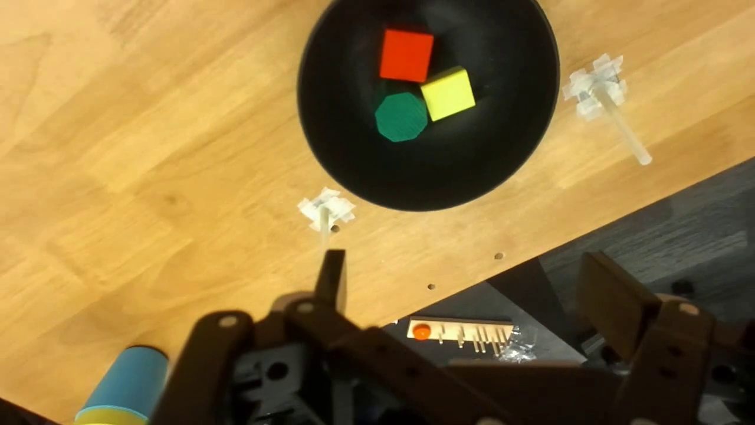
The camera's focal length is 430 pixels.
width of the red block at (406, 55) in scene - 0.03 metres
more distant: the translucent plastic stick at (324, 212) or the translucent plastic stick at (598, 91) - the translucent plastic stick at (324, 212)
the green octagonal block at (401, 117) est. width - 0.04 metres
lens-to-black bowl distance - 0.31 metres
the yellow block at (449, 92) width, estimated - 0.03 metres
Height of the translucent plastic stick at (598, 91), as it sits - 0.09 metres
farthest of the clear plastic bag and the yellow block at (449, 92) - the clear plastic bag
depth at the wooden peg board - 0.90 metres
